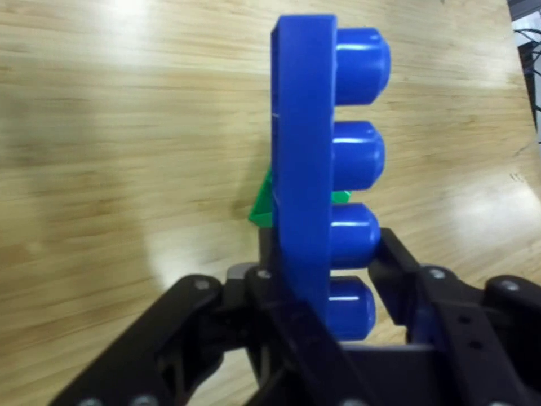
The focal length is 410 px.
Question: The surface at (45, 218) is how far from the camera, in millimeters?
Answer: ~193 mm

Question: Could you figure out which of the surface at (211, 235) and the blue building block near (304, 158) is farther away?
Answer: the surface at (211, 235)

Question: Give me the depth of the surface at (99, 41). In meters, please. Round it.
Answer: ~0.22 m

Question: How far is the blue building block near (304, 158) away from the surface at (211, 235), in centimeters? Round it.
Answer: ~13 cm

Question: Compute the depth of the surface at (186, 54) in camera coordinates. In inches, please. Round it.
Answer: ~10 in

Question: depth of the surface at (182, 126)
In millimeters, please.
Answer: ~248 mm

